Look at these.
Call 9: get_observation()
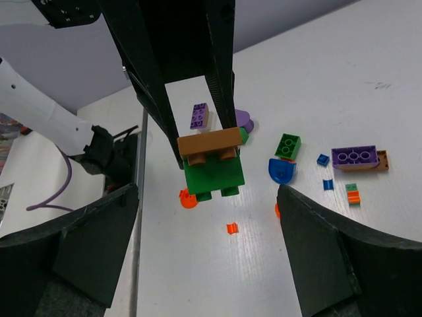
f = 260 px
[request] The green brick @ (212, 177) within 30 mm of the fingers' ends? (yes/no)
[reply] Yes
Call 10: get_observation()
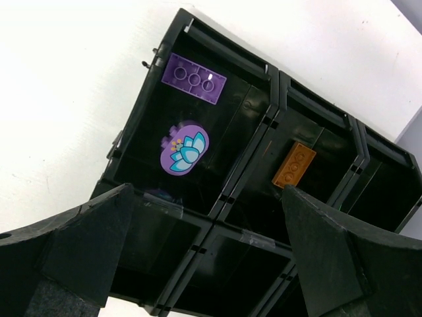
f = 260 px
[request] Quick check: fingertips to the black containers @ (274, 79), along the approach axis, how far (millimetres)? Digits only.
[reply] 152
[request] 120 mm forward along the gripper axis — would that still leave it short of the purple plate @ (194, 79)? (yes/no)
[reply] Yes
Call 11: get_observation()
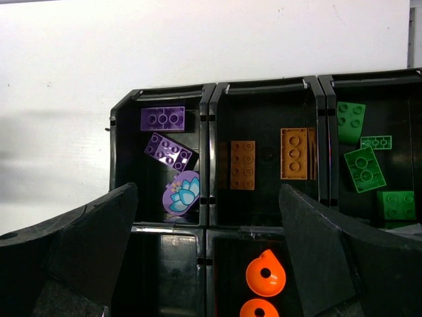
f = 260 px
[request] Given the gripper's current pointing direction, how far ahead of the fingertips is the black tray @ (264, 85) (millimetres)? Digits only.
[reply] 189
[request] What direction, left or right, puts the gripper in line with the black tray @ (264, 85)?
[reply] right
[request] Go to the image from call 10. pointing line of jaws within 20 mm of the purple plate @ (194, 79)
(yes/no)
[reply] No
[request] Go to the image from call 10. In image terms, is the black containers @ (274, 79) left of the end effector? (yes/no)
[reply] No
